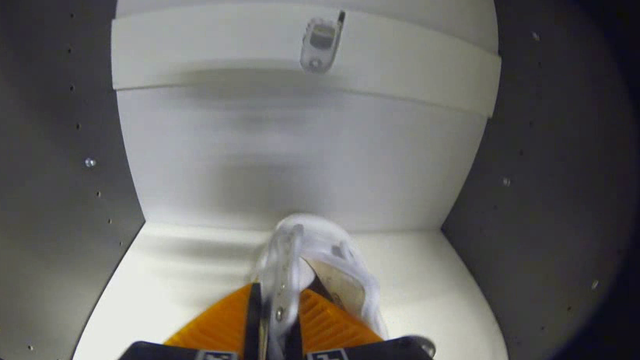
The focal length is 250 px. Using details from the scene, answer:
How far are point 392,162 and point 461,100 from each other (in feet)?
0.411

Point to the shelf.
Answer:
(144,308)

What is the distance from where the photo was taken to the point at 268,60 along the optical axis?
207mm

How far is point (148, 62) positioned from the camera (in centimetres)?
17.7

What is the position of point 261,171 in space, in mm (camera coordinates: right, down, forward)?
(-62, -11, 268)

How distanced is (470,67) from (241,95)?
0.870ft

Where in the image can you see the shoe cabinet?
(4, 145)

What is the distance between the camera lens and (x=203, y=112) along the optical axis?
0.222 meters

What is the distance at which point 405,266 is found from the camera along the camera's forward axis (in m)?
0.255

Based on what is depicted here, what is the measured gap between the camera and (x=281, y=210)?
0.966 feet

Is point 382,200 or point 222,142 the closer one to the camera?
point 222,142

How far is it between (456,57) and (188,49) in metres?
0.285

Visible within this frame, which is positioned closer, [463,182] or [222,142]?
[222,142]

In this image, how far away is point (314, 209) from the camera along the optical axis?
11.94 inches

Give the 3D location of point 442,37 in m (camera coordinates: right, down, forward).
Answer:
(0.146, -0.176, 0.216)

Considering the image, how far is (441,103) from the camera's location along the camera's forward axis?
25.8 cm

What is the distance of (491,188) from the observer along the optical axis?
25.1 cm

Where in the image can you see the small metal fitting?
[321,43]

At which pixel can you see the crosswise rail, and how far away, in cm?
[206, 55], 19.1 cm

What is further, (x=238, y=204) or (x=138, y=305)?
(x=238, y=204)

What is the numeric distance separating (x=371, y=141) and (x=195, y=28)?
0.725 ft
